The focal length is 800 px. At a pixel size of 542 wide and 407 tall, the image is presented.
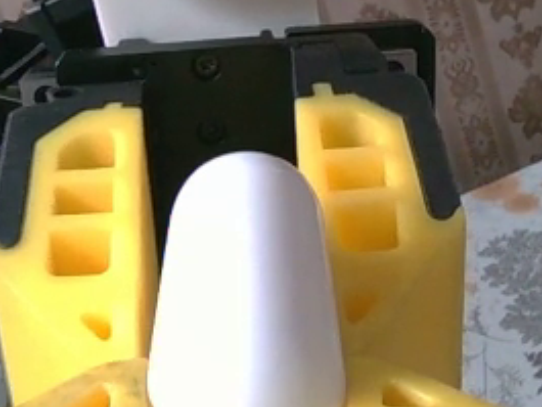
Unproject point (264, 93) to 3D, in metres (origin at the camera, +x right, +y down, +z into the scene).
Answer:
(-0.001, -0.025, 0.177)

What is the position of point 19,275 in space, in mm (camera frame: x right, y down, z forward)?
(-39, 11, 124)

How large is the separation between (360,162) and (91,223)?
0.047 meters

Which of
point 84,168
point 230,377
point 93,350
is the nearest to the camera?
point 230,377

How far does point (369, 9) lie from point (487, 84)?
0.507 feet

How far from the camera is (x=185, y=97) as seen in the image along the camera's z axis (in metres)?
0.176

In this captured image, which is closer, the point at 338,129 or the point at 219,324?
the point at 219,324

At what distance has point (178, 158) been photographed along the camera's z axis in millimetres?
182

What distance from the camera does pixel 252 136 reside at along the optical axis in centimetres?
18.2

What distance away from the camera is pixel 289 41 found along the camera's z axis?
0.571ft

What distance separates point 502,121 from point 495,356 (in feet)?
1.087

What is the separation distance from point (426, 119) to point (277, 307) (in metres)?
0.074

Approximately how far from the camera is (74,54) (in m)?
0.173

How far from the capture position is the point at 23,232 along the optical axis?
0.130 metres

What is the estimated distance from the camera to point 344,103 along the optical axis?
0.150 metres

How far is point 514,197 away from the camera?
0.749 meters

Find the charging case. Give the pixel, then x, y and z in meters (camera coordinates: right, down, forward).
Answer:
(248, 287), at (-0.002, 0.009, 0.087)

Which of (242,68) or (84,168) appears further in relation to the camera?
(242,68)
